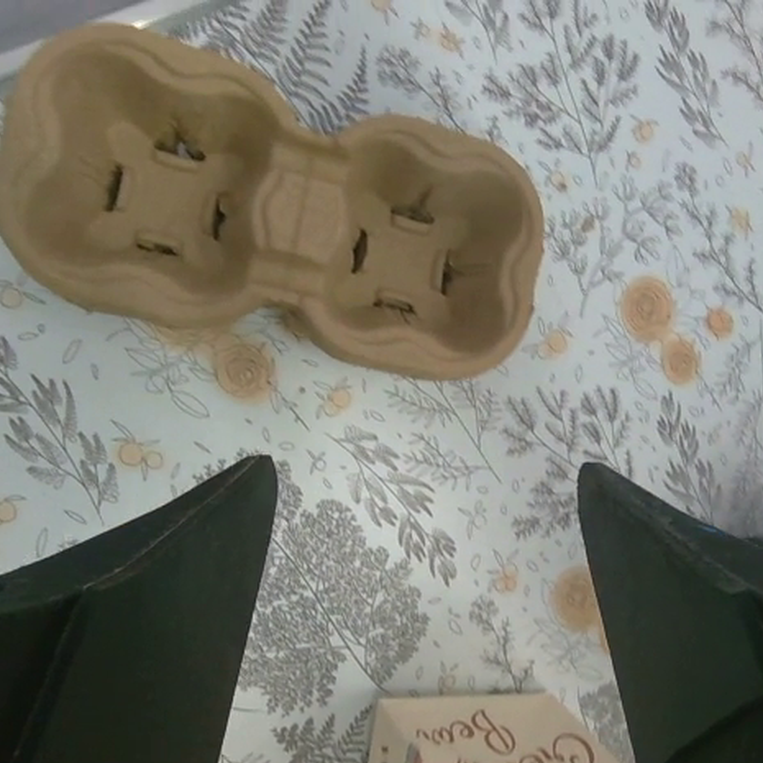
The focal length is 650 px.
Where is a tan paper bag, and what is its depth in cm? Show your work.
Pixel: (484, 739)
Endpoints: (371, 740), (596, 740)
Apparent size = 596 - 371 = 225 px
True size ~ 11.9 cm
Depth = focal length * true size / apparent size = 650 * 11.9 / 225 = 34.4 cm
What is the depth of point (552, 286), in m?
0.377
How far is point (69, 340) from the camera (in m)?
0.303
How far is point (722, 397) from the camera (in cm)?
41.8
